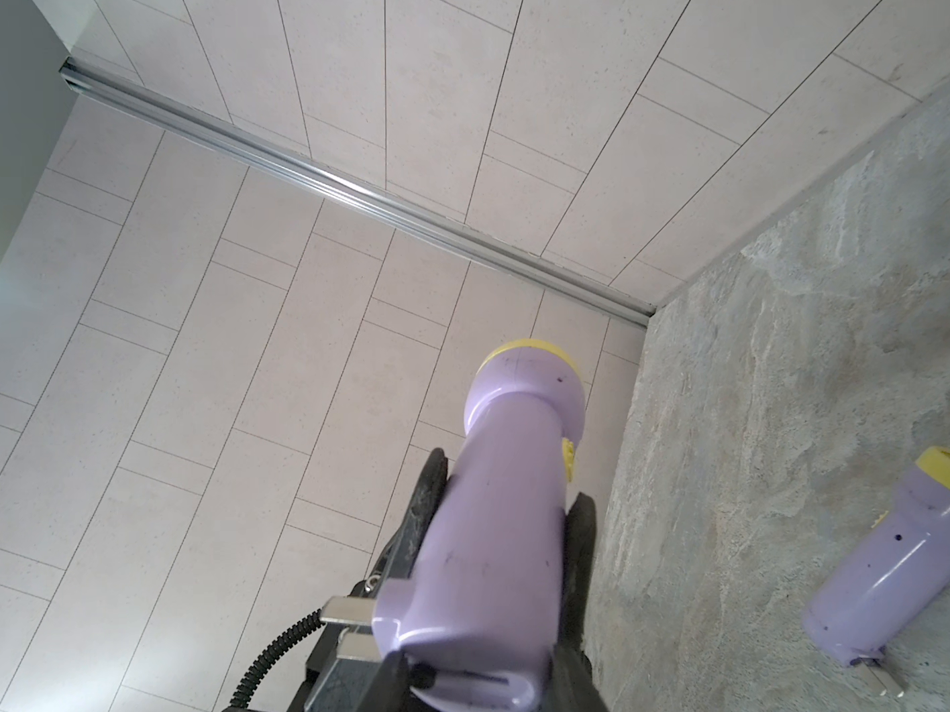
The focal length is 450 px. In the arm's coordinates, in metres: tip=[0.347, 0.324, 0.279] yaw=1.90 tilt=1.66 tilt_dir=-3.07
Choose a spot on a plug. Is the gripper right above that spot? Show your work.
Plug: pixel (392, 612)
Where the gripper would land: (496, 675)
Error right in the picture ≈ -0.003 m
Error up in the picture ≈ 0.012 m
Picture right, in the arm's axes = (cos(yaw), sin(yaw)) = (cos(1.90), sin(1.90)) = (-0.323, 0.946)
Picture up, in the arm's axes = (-sin(yaw), cos(yaw)) = (-0.946, -0.323)
Move = error right × picture right + error up × picture up = -0.003 × (-0.323, 0.946) + 0.012 × (-0.946, -0.323) = (-0.010, -0.007) m
Target = tip + move = (0.347, 0.324) + (-0.010, -0.007) = (0.337, 0.317) m
Length of the move = √((-0.010)² + (-0.007)²) = 0.012 m
Lined up (within 0.02 m)? 0.012 < 0.02, so yes
